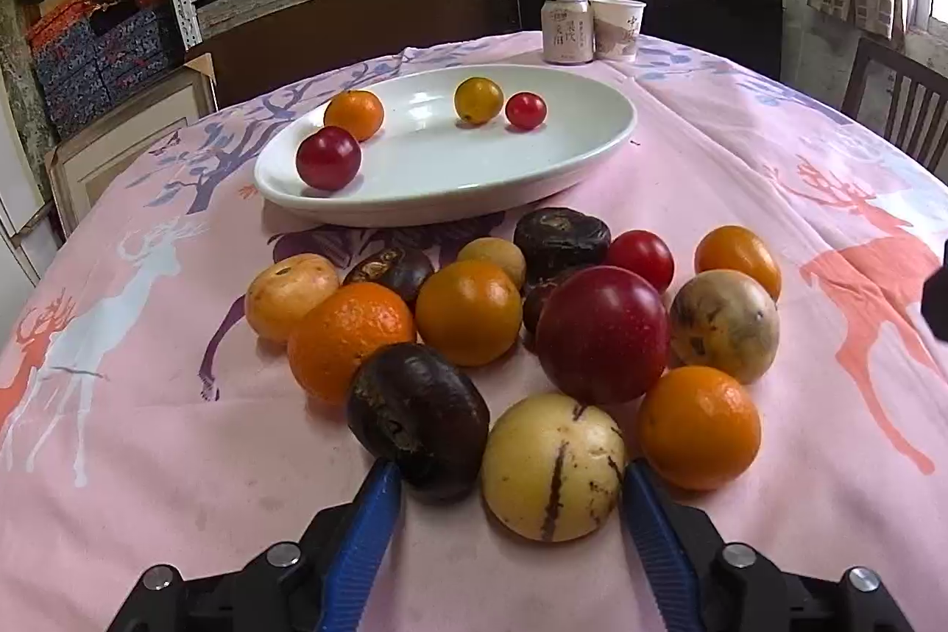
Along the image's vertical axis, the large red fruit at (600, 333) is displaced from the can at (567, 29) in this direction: down.
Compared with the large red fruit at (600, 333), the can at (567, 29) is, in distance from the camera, farther.
